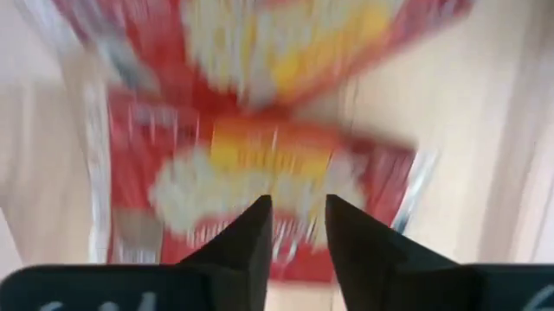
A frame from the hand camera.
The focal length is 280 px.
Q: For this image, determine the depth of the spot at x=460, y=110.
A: Approx. 6.7 in.
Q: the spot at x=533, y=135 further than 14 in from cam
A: No.
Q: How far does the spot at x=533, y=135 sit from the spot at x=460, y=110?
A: Approx. 2.4 in.
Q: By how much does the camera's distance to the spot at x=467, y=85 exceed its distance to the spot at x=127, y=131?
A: Approx. 1.2 in.
